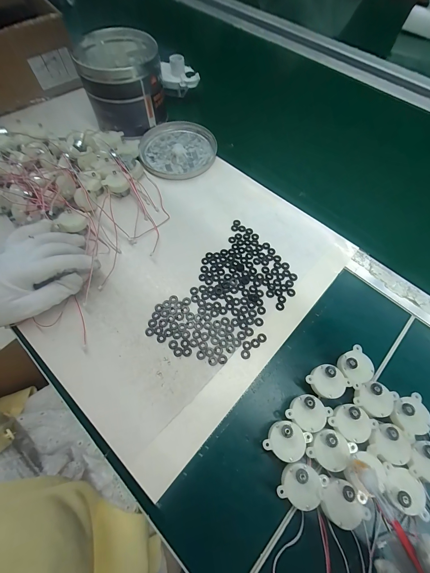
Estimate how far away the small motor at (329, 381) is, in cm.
25.8
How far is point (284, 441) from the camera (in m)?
0.220
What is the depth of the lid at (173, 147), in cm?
42.5
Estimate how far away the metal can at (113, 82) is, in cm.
41.2
